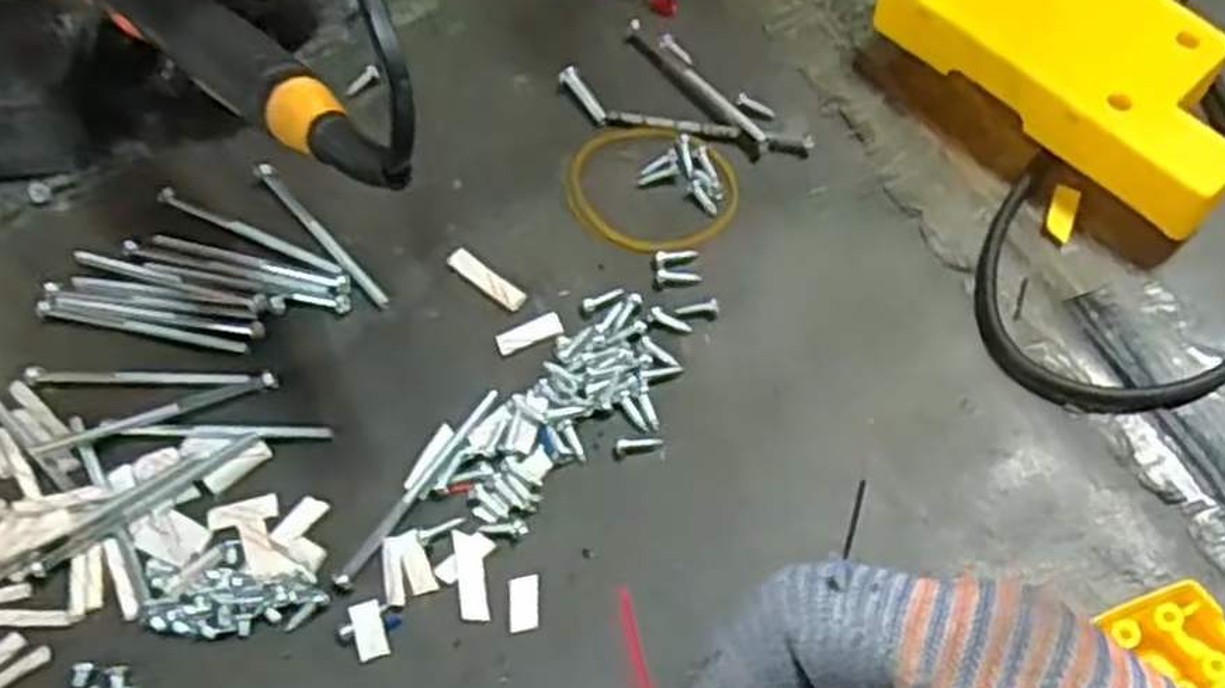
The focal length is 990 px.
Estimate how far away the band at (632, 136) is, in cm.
33.1
